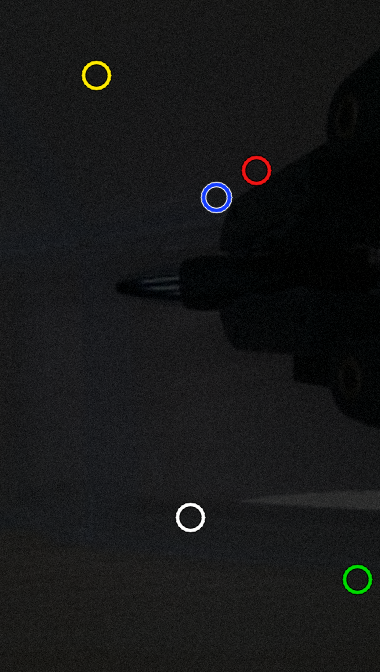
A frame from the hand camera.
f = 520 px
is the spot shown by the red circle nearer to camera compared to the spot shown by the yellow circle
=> Yes
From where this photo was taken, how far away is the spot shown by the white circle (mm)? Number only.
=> 135
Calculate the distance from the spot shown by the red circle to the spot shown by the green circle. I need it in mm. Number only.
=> 101
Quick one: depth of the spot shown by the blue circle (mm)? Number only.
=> 135
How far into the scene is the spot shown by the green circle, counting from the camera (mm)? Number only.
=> 117
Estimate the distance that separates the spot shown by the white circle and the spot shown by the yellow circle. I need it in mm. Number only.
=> 127
